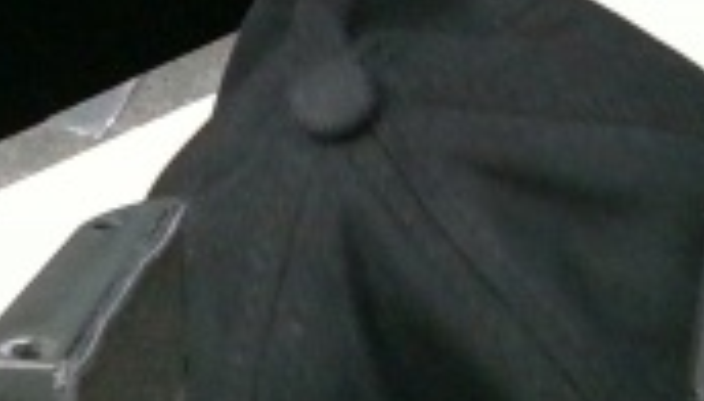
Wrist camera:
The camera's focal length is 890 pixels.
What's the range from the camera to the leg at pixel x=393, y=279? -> not in view
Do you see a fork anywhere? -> no
Locate the cap and estimate the distance from the camera (centimetres). -> x=452, y=210, 16 centimetres
The surface at x=431, y=300: more than 20 centimetres from the lens or not? -> no
